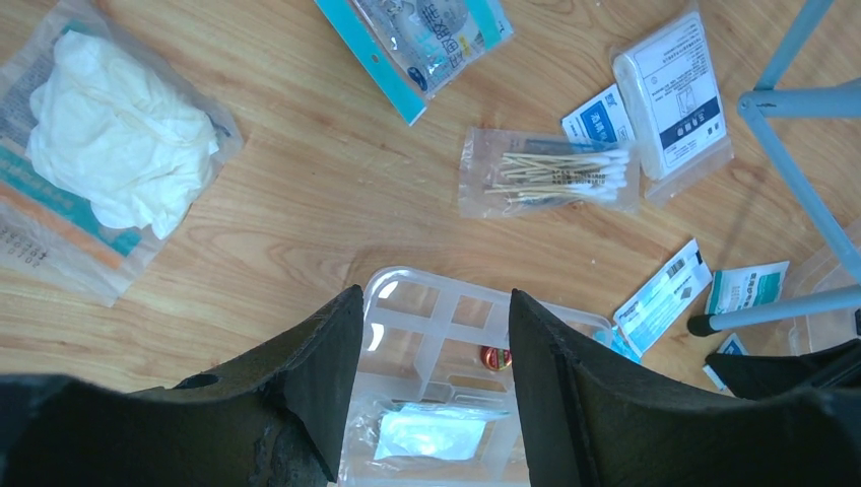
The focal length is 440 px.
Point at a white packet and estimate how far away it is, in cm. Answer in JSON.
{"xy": [662, 66], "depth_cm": 29.7}
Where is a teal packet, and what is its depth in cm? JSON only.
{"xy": [416, 40], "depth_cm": 24.5}
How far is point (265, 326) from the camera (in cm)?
27.0
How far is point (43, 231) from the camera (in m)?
0.216
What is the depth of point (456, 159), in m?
0.285
